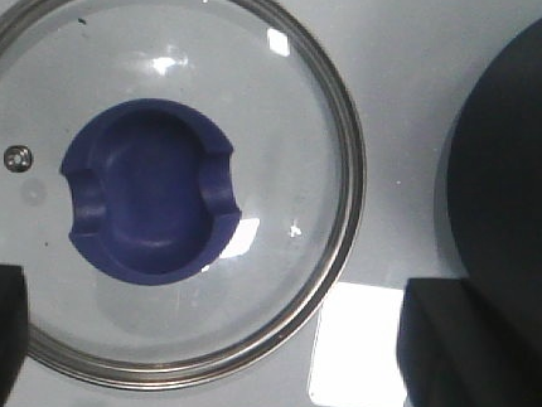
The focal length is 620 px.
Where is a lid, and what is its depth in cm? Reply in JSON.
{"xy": [148, 143], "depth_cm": 21.0}
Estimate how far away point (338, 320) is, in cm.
26.9
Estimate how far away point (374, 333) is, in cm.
27.1
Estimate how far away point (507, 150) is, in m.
0.21
